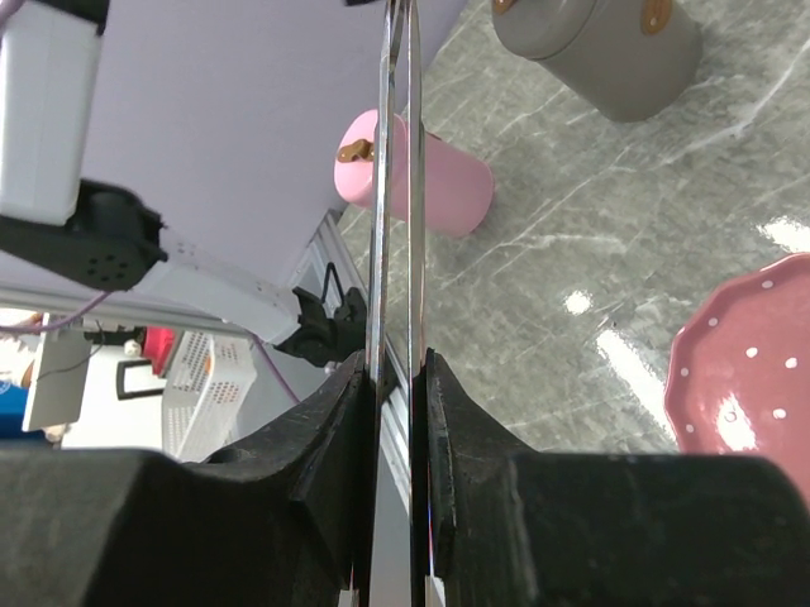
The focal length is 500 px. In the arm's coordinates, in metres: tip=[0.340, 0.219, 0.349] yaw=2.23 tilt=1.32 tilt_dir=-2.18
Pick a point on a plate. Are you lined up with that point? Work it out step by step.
Plate: at (738, 385)
Where the gripper would land if lowered straight down: (759, 418)
Offset right in the picture ~ -0.009 m
Offset up in the picture ~ 0.025 m
Picture right, in the arm's axes = (cos(yaw), sin(yaw)) = (cos(2.23), sin(2.23)) = (-0.612, 0.790)
Picture up, in the arm's axes = (-sin(yaw), cos(yaw)) = (-0.790, -0.612)
Move = offset right * picture right + offset up * picture up = -0.009 * (-0.612, 0.790) + 0.025 * (-0.790, -0.612) = (-0.014, -0.022) m
Goal = tip + move = (0.340, 0.219) + (-0.014, -0.022) = (0.326, 0.197) m
Length of the move = sqrt((-0.014)**2 + (-0.022)**2) = 0.026 m
Lined up (within 0.02 m)? 0.026 >= 0.02, so no
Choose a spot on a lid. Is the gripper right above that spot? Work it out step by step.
Lid: at (535, 28)
Where the gripper would land if lowered straight down: (759, 418)
Offset right in the picture ~ -0.051 m
Offset up in the picture ~ 0.286 m
Picture right, in the arm's axes = (cos(yaw), sin(yaw)) = (cos(2.23), sin(2.23)) = (-0.612, 0.790)
Picture up, in the arm's axes = (-sin(yaw), cos(yaw)) = (-0.790, -0.612)
Move = offset right * picture right + offset up * picture up = -0.051 * (-0.612, 0.790) + 0.286 * (-0.790, -0.612) = (-0.195, -0.215) m
Goal = tip + move = (0.340, 0.219) + (-0.195, -0.215) = (0.145, 0.004) m
Length of the move = sqrt((-0.195)**2 + (-0.215)**2) = 0.290 m
Lined up (within 0.02 m)? 0.290 >= 0.02, so no
